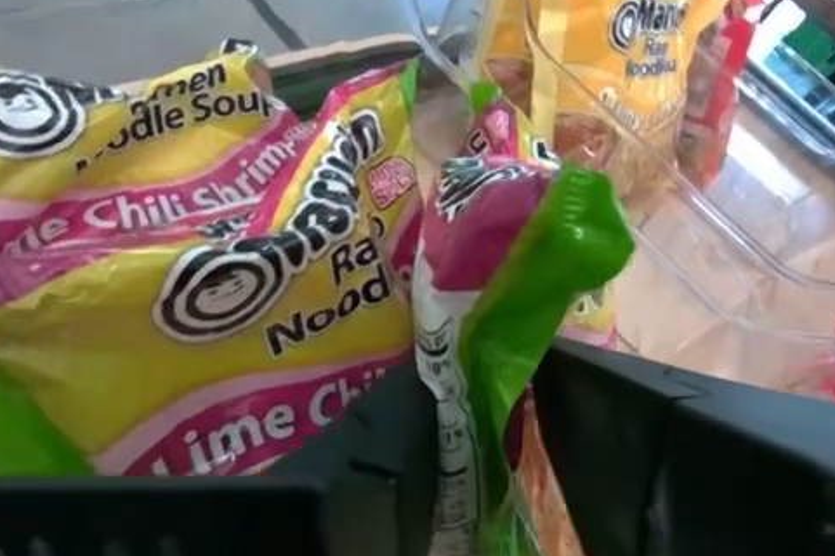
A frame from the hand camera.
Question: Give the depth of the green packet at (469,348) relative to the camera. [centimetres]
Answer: approx. 8.6 cm

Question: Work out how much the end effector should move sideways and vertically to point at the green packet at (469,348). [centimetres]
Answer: 0.4 cm left and 1.4 cm up

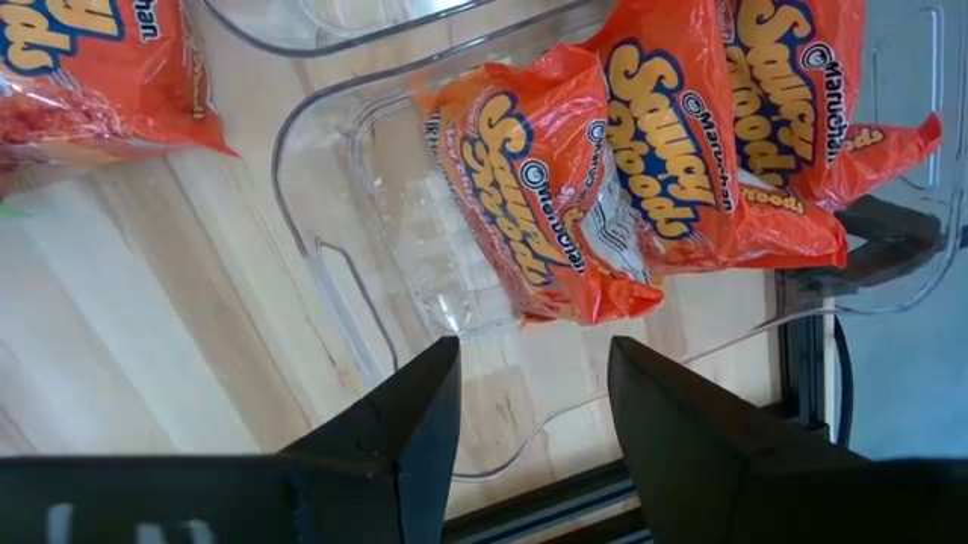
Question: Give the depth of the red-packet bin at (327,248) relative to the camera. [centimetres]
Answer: approx. 27.3 cm

